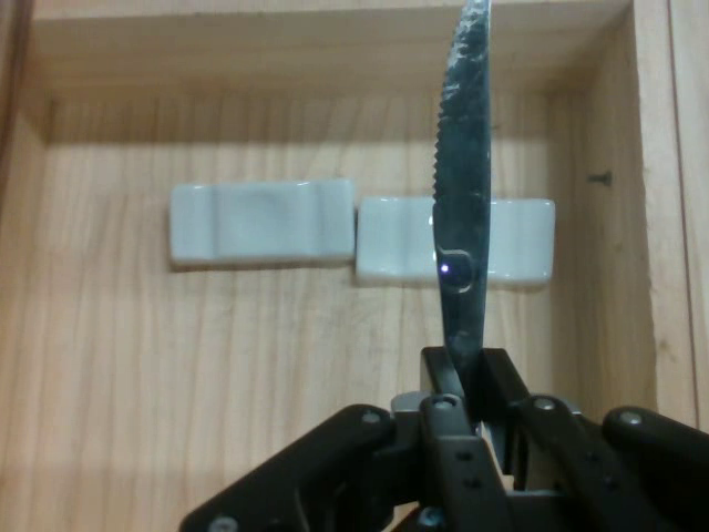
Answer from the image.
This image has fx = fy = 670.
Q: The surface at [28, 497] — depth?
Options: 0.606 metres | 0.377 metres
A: 0.377 metres
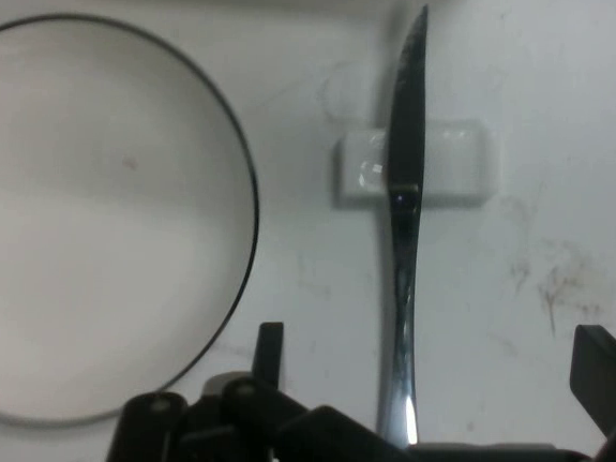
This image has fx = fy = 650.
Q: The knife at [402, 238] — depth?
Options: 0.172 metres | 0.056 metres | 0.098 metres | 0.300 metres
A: 0.300 metres
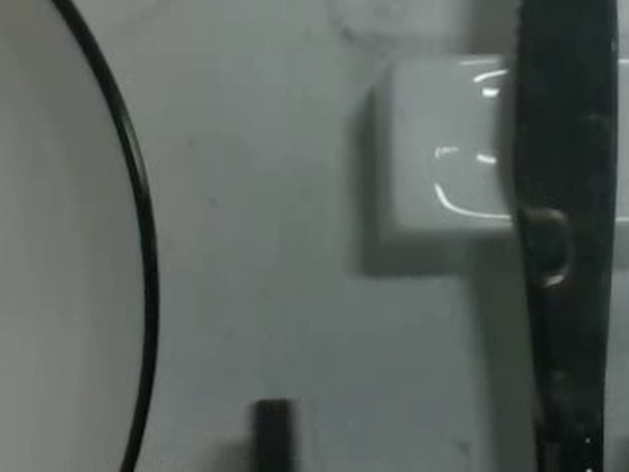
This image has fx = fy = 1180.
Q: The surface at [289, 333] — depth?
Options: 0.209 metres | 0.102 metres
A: 0.209 metres
